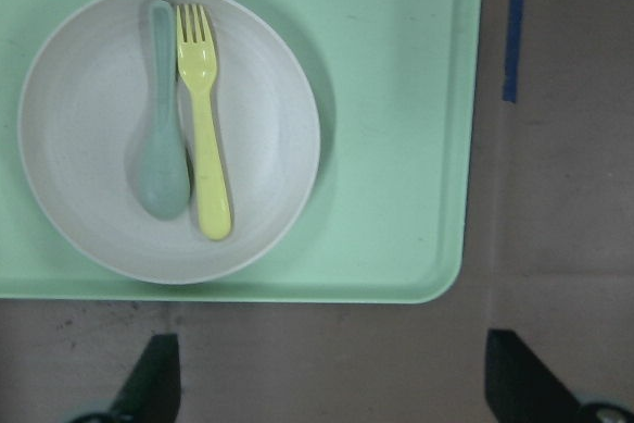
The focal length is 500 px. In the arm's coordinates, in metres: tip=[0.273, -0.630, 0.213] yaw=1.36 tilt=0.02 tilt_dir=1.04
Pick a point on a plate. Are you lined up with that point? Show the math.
Plate: pixel (86, 102)
Spot straight below the gripper: (305, 211)
Offset right in the image ≈ -0.151 m
Offset up in the image ≈ 0.082 m
Image right, in the arm's axes = (cos(yaw), sin(yaw)) = (cos(1.36), sin(1.36)) = (0.209, 0.978)
Image up, in the arm's axes = (-sin(yaw), cos(yaw)) = (-0.978, 0.209)
Move = offset right * image right + offset up * image up = -0.151 * (0.209, 0.978) + 0.082 * (-0.978, 0.209) = (-0.112, -0.131) m
Goal = tip + move = (0.273, -0.630) + (-0.112, -0.131) = (0.161, -0.761) m
Distance to move = sqrt((-0.112)^2 + (-0.131)^2) = 0.172 m
Lined up (within 0.02 m)? 0.172 >= 0.02, so no
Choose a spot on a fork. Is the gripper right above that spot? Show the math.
Fork: pixel (197, 58)
Spot straight below the gripper: (305, 211)
Offset right in the image ≈ -0.072 m
Offset up in the image ≈ 0.110 m
Image right, in the arm's axes = (cos(yaw), sin(yaw)) = (cos(1.36), sin(1.36)) = (0.209, 0.978)
Image up, in the arm's axes = (-sin(yaw), cos(yaw)) = (-0.978, 0.209)
Move = offset right * image right + offset up * image up = -0.072 * (0.209, 0.978) + 0.110 * (-0.978, 0.209) = (-0.123, -0.047) m
Goal = tip + move = (0.273, -0.630) + (-0.123, -0.047) = (0.150, -0.677) m
Distance to move = sqrt((-0.123)^2 + (-0.047)^2) = 0.132 m
Lined up (within 0.02 m)? 0.132 >= 0.02, so no
